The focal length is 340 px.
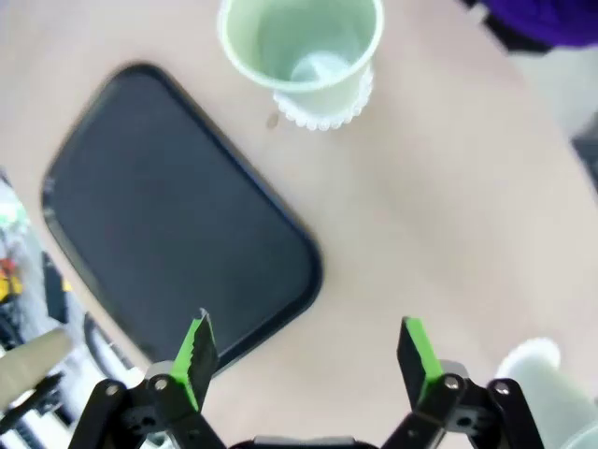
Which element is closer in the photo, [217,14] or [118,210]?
[217,14]

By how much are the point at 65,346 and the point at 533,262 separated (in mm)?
834

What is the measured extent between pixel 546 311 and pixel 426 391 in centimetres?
33.9

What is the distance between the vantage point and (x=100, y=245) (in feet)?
1.202

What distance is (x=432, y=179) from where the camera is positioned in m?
0.308

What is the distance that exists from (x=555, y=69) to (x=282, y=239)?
1425mm

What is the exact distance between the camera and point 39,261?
56.9 centimetres

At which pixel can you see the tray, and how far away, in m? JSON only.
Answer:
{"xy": [169, 215], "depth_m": 0.346}

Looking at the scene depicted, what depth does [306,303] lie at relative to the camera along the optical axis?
335mm

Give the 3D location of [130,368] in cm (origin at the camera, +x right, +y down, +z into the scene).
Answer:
(-34.1, 26.2, 57.9)

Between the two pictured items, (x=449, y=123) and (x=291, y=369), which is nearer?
(x=449, y=123)

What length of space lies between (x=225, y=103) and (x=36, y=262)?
588 millimetres

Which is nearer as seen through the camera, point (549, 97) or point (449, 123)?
point (449, 123)

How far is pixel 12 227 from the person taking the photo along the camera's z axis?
0.546 m

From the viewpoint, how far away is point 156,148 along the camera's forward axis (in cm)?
33.4

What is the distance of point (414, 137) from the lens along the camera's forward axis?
0.303 meters

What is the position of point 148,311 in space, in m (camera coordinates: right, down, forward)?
(-0.186, 0.090, 0.374)

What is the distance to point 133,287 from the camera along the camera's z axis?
0.371 m
